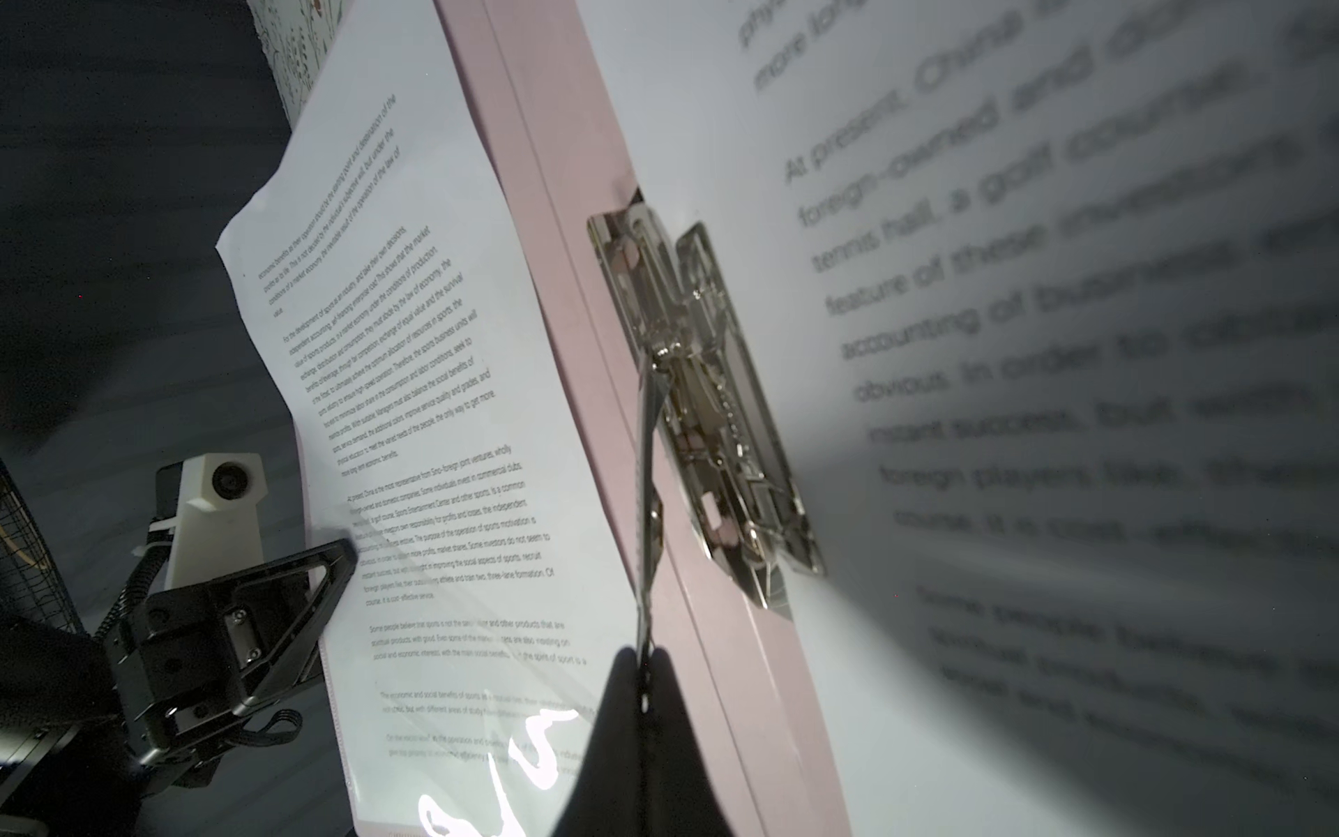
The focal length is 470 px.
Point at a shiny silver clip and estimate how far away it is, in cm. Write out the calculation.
Position in the image: (681, 326)
Edges: (636, 201), (782, 614)
Span in the image = sqrt((782 - 636)^2 + (614 - 201)^2) = 438 px
Physical span: about 9.7 cm
Distance from the camera = focal length * physical span / span in the image = 470 * 9.7 / 438 = 10.4 cm
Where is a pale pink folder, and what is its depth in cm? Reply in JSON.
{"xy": [527, 68], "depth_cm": 12.1}
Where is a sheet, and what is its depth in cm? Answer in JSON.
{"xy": [481, 626], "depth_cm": 19.3}
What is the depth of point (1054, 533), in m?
0.066
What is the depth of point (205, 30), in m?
0.482
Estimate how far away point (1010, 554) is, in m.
0.071
